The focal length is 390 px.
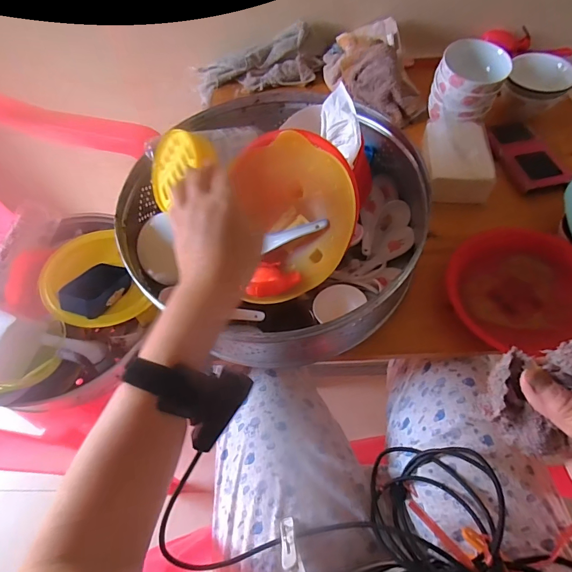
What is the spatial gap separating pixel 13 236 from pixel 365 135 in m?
0.607

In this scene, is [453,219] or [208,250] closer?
[208,250]

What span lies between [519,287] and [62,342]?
61.7 cm

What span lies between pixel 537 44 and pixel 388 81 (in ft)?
3.098

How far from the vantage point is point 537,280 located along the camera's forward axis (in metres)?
0.506

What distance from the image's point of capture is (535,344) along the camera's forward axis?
457 mm

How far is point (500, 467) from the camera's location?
1.358 ft

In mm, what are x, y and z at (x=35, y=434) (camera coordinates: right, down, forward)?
(-369, 219, 570)

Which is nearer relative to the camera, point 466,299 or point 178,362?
point 178,362

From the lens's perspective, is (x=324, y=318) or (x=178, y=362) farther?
(x=324, y=318)

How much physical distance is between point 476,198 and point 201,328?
0.469 m

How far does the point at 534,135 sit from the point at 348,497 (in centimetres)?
63.8

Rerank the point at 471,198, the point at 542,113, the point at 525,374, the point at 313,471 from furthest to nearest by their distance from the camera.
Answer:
1. the point at 542,113
2. the point at 471,198
3. the point at 313,471
4. the point at 525,374

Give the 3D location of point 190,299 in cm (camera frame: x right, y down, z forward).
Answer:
(-7.7, 1.1, 31.1)

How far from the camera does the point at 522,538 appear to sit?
38.2 cm

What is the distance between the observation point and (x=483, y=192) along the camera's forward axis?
565mm

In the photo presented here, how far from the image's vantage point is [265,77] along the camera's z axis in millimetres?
798

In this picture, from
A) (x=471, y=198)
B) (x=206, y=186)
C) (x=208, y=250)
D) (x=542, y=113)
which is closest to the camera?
(x=208, y=250)

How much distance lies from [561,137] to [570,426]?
596 mm

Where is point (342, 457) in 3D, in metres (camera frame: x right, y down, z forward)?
(0.067, 0.203, 0.457)

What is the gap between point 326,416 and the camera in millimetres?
497

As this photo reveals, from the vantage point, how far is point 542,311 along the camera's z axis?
0.484m

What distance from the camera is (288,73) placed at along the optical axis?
792 millimetres
